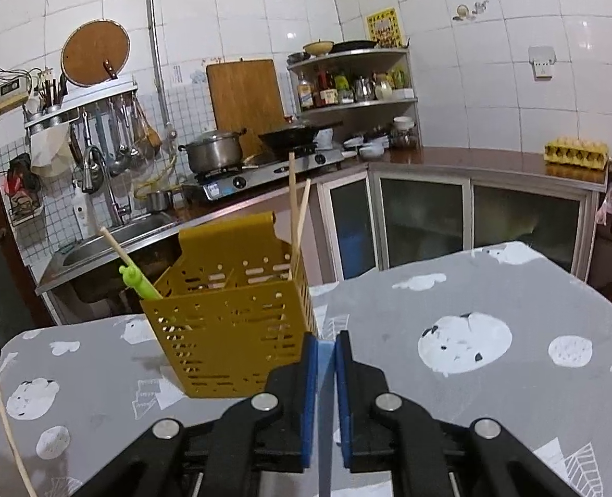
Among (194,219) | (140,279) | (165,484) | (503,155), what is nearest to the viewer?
(165,484)

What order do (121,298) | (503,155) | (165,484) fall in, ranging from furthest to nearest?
(121,298) > (503,155) > (165,484)

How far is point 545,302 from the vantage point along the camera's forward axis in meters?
0.33

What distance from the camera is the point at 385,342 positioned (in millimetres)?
344

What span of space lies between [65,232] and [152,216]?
1.654ft

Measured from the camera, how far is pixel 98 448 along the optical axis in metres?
0.24

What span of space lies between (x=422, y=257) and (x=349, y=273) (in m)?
0.38

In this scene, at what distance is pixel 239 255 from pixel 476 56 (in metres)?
1.75

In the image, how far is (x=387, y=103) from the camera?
1843 millimetres

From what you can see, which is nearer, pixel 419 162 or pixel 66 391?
pixel 66 391

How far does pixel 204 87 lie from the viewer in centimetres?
153.1

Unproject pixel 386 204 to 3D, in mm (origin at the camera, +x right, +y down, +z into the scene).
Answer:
(405, -226, 1584)

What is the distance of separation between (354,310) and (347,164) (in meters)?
1.27

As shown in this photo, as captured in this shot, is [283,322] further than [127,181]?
No

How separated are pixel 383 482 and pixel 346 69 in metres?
2.10

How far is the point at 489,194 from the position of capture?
111.7cm

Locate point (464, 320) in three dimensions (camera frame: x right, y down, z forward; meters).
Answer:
(0.190, 0.087, 0.345)

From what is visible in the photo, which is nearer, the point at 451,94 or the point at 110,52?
the point at 110,52

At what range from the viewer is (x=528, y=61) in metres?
1.11

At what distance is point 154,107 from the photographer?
55.15 inches

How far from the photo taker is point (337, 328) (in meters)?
0.38

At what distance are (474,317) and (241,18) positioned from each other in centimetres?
198.2

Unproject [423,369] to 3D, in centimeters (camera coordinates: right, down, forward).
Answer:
(11.8, 12.3, 29.4)
